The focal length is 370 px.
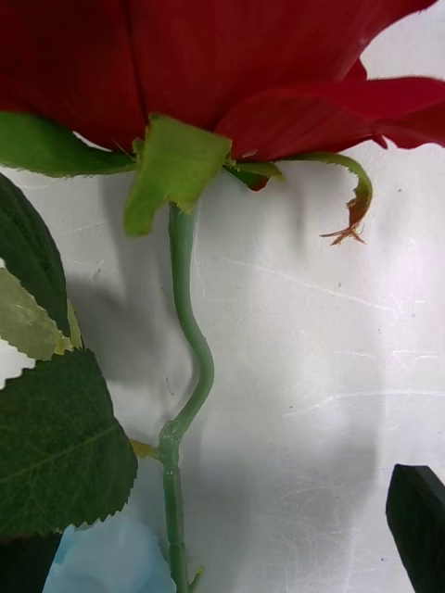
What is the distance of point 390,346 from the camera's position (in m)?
0.106

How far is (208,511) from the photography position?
4.81 inches

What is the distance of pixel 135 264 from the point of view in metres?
0.107

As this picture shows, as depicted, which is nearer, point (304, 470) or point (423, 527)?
point (423, 527)

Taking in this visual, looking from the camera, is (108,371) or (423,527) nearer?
(423,527)

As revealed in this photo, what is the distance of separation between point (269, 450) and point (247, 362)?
0.031 m

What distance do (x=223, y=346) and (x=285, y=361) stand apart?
0.75 inches

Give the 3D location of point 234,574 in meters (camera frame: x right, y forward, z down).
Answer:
(0.006, 0.127, 0.098)

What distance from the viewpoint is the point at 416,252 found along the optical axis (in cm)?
10.1

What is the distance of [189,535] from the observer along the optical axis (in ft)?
0.409

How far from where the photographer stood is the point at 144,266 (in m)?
0.107

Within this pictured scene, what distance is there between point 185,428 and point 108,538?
4.8 cm

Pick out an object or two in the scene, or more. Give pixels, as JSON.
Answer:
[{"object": "bloom", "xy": [204, 56]}]

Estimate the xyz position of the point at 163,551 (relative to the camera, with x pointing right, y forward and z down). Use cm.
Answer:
(-1.9, 12.6, 8.9)

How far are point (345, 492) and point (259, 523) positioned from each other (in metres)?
0.031

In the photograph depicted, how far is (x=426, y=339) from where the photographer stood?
10.5 cm

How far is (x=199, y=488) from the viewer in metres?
0.121
